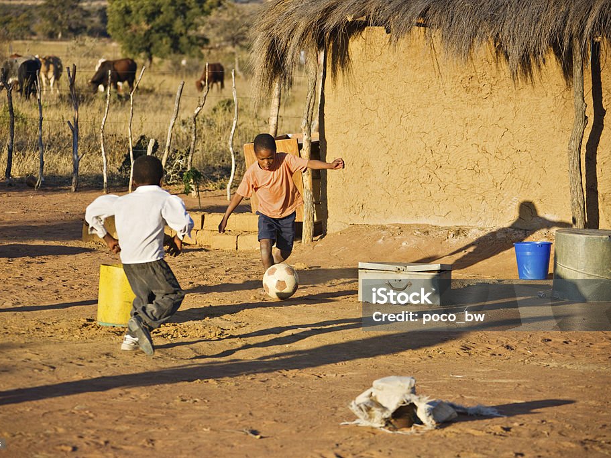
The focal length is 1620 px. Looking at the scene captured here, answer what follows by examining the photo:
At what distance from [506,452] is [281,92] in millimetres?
14098

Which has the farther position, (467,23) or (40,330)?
(467,23)

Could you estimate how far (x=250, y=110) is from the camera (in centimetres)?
4002

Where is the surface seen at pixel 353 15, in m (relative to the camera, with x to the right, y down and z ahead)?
(0.54, -2.40, 18.16)

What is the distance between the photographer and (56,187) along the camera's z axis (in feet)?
93.1

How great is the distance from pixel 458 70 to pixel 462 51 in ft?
2.50

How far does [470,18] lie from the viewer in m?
17.6

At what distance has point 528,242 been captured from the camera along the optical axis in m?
16.4

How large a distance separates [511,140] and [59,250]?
5.51 meters

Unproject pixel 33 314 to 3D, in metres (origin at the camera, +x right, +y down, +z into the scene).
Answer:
(-2.15, 0.68, 12.82)

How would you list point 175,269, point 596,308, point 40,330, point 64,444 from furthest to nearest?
1. point 175,269
2. point 596,308
3. point 40,330
4. point 64,444

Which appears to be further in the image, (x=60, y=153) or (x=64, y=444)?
(x=60, y=153)

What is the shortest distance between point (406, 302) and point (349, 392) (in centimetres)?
498

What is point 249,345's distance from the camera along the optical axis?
11326 millimetres

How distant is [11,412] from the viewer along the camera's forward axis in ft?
26.5

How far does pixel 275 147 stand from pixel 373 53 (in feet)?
16.8

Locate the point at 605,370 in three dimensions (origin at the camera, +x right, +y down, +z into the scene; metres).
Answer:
(1.92, 0.91, 10.37)

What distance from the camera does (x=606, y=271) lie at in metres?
14.3

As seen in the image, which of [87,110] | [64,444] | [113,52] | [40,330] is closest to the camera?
[64,444]

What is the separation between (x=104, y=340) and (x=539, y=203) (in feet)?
26.6

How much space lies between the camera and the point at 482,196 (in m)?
18.6

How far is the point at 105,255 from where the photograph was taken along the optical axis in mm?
19032
